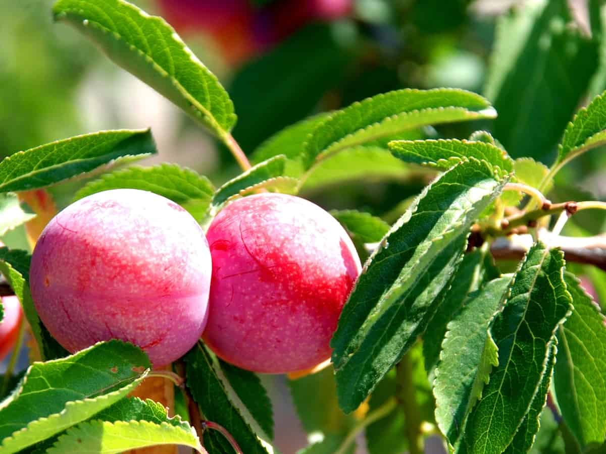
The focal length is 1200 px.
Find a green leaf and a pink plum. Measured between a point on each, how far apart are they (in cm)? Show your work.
Green leaf: pixel (407, 278), depth ≈ 27.9 cm
Pink plum: pixel (122, 274), depth ≈ 29.2 cm
Offset across the image ≈ 6.8 cm
Depth offset = 29.2 − 27.9 = 1.3 cm
Straight-line distance = √(offset across the image² + depth offset²) = √(6.8² + 1.3²) = 6.9 cm
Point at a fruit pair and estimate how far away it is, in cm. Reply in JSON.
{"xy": [175, 288], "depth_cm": 29.6}
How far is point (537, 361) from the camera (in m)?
0.292
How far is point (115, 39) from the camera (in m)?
0.317
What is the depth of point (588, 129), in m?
0.322
